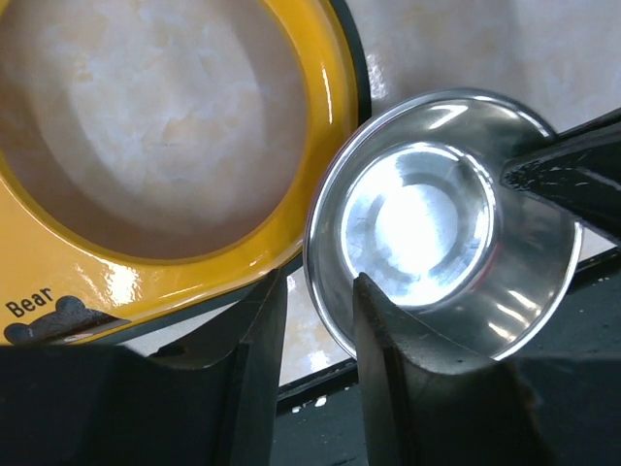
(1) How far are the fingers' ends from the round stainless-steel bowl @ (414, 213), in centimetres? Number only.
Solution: 8.7
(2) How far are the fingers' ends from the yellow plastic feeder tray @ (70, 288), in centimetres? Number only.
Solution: 11.4
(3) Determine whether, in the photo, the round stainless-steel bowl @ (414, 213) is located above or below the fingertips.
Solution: above
